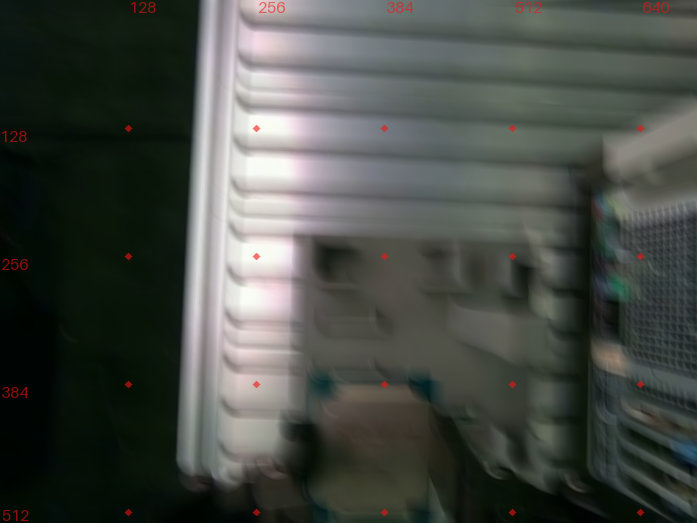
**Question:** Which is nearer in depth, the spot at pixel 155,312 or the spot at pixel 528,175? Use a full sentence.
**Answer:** Between the spot at pixel 155,312 and the spot at pixel 528,175, the one that comes first in depth is the spot at pixel 528,175.

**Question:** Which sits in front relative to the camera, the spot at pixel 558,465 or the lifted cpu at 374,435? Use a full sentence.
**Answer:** When the spot at pixel 558,465 and the lifted cpu at 374,435 are compared by distance to the camera, the closer is the lifted cpu at 374,435.

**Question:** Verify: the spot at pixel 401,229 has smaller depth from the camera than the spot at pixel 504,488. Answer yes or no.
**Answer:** no

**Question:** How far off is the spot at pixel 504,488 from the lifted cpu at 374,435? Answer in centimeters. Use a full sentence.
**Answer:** The distance separating the lifted cpu at 374,435 and the spot at pixel 504,488 is roughly 5.7 cm.

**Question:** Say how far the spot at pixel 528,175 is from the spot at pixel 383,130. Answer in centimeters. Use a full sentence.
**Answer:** The Euclidean distance from the spot at pixel 528,175 to the spot at pixel 383,130 measures 14.4 cm.

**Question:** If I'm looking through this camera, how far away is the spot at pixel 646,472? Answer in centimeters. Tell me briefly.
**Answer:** The spot at pixel 646,472 sits 34.4 cm from the camera.

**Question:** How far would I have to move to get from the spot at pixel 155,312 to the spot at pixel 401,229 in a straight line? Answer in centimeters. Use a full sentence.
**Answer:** Between the spot at pixel 155,312 and the spot at pixel 401,229, the distance is 101.6 cm.

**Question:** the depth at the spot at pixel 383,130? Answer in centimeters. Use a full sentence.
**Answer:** The spot at pixel 383,130 appears at a camera distance of 40.5 cm.

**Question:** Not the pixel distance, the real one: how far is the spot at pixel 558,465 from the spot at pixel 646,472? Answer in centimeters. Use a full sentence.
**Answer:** The real-world distance between the spot at pixel 558,465 and the spot at pixel 646,472 is approximately 7.4 cm.

